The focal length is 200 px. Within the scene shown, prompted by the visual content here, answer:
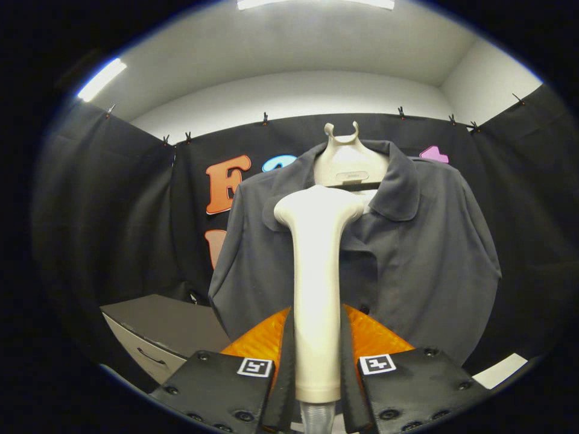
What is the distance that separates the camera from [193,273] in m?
1.11

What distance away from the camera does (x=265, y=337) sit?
86 mm

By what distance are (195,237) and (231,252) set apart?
38.93 inches

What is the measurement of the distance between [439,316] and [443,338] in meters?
0.05

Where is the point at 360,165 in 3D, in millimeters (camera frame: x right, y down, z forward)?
(113, -98, 296)

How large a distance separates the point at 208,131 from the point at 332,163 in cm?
126.7

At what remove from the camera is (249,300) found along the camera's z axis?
0.903ft

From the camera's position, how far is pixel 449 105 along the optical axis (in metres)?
0.91

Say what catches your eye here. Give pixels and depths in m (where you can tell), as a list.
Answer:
- white hanger stand [348, 163]
- drawer handle [152, 358]
- cream-white garment steamer [317, 283]
- grey collared shirt [421, 253]: 0.229 m

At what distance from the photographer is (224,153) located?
1130 mm

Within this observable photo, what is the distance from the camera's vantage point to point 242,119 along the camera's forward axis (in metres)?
1.17

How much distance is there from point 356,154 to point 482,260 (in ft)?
0.96

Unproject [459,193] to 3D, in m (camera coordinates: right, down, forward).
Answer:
(0.276, -0.049, 0.234)

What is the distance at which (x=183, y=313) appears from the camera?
522 millimetres

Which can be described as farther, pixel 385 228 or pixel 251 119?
pixel 251 119

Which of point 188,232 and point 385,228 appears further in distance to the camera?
point 188,232

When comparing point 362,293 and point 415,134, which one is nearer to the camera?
point 362,293

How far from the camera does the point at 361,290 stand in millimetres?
240
